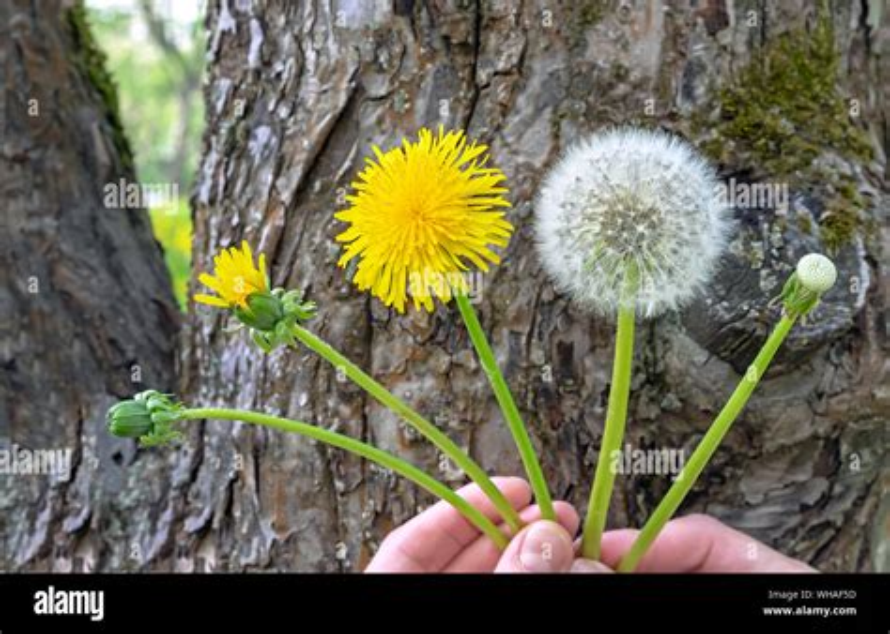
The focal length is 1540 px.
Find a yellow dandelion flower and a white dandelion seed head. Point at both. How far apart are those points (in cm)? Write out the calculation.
Yellow dandelion flower: at (423, 218), depth ~ 36.2 cm
White dandelion seed head: at (631, 222), depth ~ 36.0 cm
Gap across the image ~ 4.9 cm
Depth gap = 36.2 - 36.0 = 0.2 cm
Distance = sqrt(gap across the image**2 + depth gap**2) = sqrt(4.9**2 + 0.2**2) = 4.9 cm
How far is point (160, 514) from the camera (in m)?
0.504
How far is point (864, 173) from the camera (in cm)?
44.0
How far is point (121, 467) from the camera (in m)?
0.514
